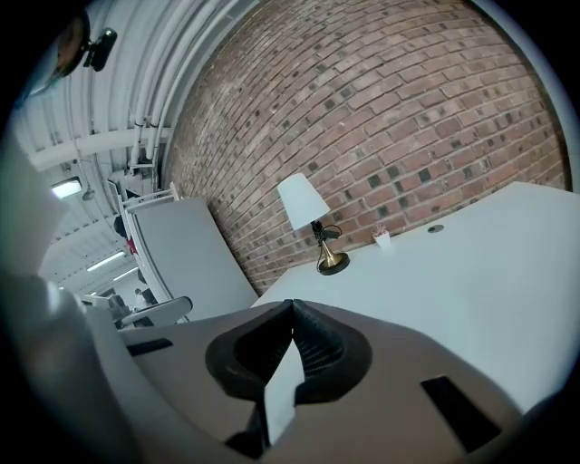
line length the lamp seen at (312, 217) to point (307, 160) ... 0.278 m
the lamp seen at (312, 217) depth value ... 0.443 m
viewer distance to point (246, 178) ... 0.739 m
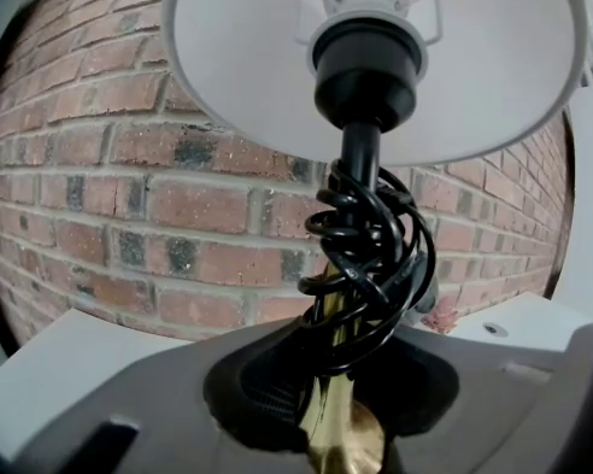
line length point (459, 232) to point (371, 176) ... 0.288 m
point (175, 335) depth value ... 0.205 m
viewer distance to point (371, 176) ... 0.064 m
